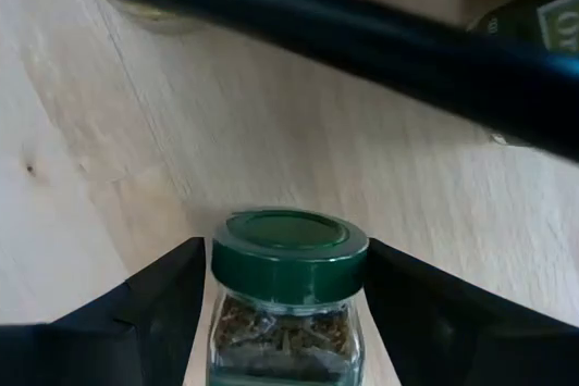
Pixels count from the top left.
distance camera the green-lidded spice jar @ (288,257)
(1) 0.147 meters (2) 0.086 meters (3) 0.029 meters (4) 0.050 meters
2
